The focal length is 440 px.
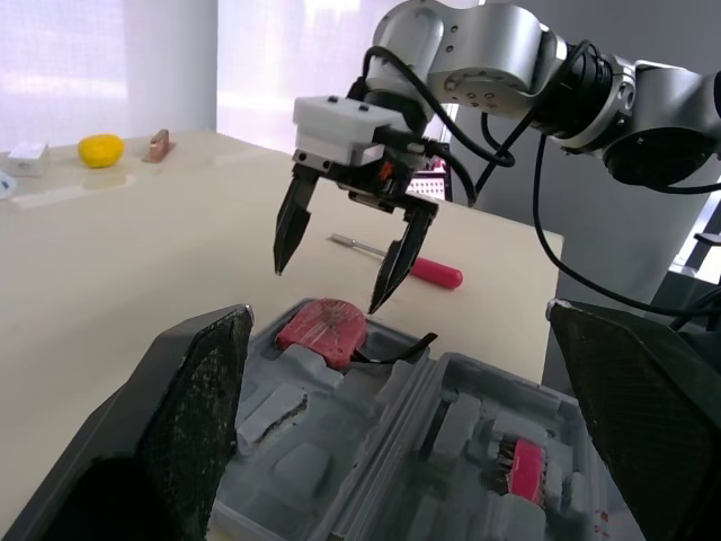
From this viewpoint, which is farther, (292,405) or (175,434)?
(292,405)

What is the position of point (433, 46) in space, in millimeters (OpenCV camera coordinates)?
(44, -143, 279)

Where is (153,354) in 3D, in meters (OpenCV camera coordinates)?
(-0.033, 0.013, 0.069)

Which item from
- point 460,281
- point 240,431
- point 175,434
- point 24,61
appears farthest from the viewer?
point 24,61

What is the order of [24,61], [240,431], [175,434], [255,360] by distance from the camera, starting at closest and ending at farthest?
1. [175,434]
2. [240,431]
3. [255,360]
4. [24,61]

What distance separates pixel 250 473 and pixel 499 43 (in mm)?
283

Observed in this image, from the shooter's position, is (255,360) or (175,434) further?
(255,360)

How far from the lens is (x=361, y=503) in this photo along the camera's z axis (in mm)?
212

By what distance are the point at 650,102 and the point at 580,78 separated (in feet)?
0.173

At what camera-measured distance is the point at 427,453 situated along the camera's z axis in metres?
0.257

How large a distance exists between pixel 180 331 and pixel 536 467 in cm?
24.1

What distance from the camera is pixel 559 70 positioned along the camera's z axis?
11.06 inches

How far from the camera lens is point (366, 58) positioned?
290 mm

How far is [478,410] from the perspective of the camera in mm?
295

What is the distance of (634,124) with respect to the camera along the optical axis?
0.987 feet

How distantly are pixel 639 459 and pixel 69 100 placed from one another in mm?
936

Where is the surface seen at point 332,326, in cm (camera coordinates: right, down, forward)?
(-2.4, 4.2, 34.5)

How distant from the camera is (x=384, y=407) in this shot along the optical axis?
27.4 centimetres

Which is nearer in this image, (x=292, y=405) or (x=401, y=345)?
(x=292, y=405)

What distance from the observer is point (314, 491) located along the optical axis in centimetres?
22.5

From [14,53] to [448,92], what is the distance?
2.365 ft

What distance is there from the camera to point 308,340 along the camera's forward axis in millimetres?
326

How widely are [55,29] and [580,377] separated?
911mm
